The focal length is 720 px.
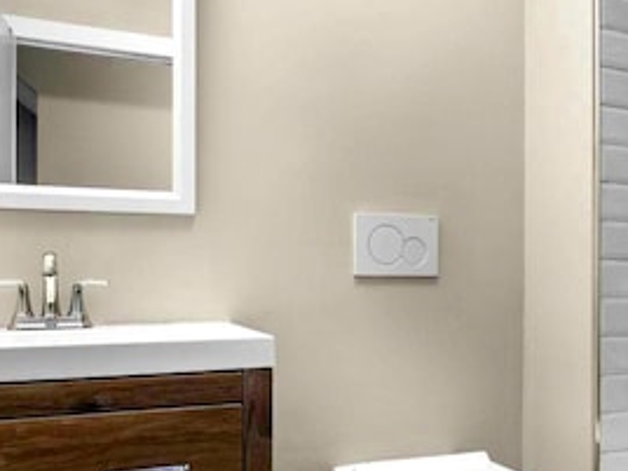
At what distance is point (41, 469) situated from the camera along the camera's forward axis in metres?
1.24

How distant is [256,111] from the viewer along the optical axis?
6.20 ft

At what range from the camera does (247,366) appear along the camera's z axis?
136 cm

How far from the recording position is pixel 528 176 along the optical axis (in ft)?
6.83

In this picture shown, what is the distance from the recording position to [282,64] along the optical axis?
1915 millimetres

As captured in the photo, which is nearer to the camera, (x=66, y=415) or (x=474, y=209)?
(x=66, y=415)

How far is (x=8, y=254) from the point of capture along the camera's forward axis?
1720 mm

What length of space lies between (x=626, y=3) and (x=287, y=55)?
2.97 feet

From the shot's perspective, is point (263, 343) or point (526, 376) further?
point (526, 376)

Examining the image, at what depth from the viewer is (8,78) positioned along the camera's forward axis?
1769 millimetres

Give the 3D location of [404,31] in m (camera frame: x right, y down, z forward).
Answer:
(0.26, -0.55, 2.01)

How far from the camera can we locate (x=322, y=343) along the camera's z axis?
189 cm

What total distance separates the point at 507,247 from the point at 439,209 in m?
0.24

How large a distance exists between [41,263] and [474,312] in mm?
1110

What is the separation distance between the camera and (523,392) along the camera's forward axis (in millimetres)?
2062

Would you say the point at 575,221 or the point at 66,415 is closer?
the point at 66,415

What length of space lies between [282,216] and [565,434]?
96 cm

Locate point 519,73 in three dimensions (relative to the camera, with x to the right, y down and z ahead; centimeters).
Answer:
(61, -48, 211)

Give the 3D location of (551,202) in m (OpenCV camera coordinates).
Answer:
(0.67, -0.09, 1.97)

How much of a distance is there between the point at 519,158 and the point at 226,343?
115 centimetres

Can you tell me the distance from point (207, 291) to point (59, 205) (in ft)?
1.23
